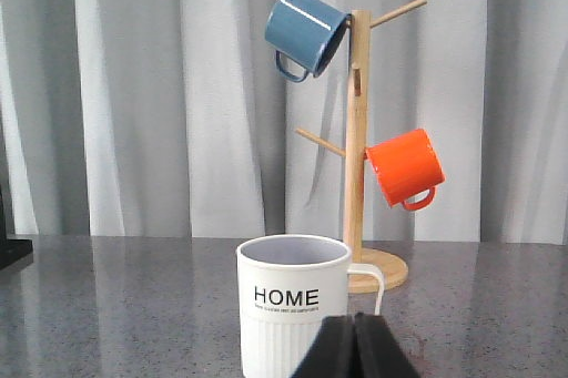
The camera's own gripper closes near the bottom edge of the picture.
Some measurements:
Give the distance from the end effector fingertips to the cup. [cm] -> 25.4 cm
